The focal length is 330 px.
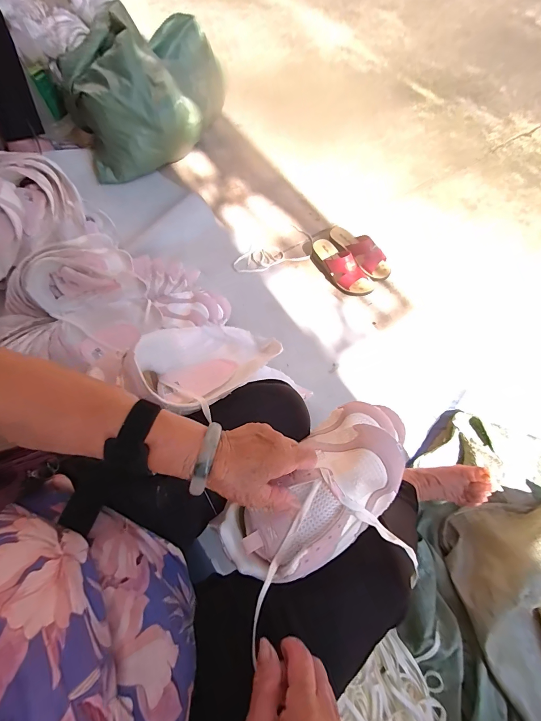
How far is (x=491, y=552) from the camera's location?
0.612 m

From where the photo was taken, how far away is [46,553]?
0.708 feet

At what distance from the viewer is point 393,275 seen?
985mm

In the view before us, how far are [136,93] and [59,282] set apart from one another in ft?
2.084

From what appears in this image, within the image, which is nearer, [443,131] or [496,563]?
[496,563]

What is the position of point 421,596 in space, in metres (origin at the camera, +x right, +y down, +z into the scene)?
(0.275, 0.428, 0.601)

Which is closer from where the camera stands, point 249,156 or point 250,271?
point 250,271

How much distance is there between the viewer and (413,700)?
551 mm

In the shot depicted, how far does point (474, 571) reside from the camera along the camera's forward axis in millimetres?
615

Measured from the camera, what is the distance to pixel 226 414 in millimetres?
410

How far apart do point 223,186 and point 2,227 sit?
668 millimetres

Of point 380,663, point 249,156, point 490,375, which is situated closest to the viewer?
point 380,663

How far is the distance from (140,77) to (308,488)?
1.189 m

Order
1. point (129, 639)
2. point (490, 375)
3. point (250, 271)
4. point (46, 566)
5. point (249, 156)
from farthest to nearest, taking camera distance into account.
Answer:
point (249, 156) > point (250, 271) > point (490, 375) > point (129, 639) > point (46, 566)

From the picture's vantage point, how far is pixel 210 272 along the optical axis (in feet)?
3.182

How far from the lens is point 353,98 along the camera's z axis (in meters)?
1.279

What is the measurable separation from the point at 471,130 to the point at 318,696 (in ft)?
5.624

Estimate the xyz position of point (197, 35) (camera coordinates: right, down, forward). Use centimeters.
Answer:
(-26.8, -119.6, 121.5)

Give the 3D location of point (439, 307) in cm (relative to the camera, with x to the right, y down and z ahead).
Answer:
(47.9, -15.1, 94.0)

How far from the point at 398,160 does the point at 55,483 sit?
4.426 feet

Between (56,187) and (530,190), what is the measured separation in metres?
1.513

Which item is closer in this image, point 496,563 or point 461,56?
point 496,563

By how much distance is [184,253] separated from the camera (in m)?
0.974
